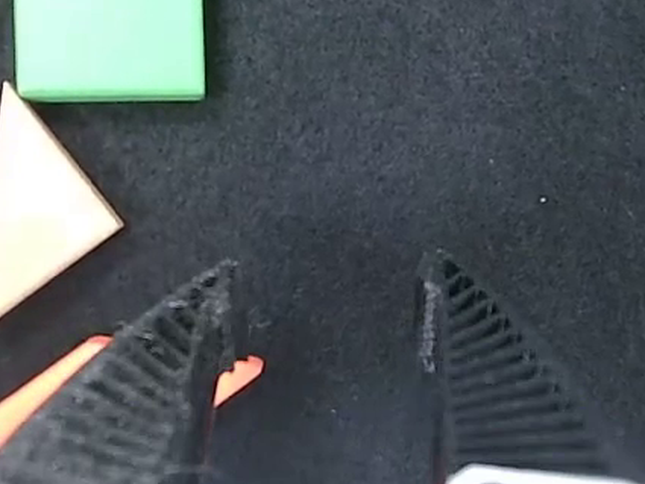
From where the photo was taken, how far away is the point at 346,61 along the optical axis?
14.9 cm

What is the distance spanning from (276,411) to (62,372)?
4.5cm

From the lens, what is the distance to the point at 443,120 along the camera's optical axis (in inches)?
6.06

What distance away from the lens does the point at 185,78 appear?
134 mm

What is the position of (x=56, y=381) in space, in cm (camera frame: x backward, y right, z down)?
(-13.7, -5.2, 2.7)

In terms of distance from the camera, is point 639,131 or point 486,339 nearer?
point 486,339

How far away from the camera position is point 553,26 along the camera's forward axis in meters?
0.16

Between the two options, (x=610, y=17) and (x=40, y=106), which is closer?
(x=40, y=106)

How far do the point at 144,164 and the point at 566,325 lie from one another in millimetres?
102

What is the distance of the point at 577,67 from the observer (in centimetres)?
15.9

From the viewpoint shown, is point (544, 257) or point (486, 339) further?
point (544, 257)

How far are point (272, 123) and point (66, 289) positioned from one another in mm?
55

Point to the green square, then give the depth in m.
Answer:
[108,5], 0.131 m

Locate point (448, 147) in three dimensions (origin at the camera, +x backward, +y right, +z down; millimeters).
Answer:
(-155, 28, -21)

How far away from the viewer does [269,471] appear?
153 mm

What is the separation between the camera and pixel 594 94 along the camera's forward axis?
160 millimetres

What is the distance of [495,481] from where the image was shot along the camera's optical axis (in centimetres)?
8.0
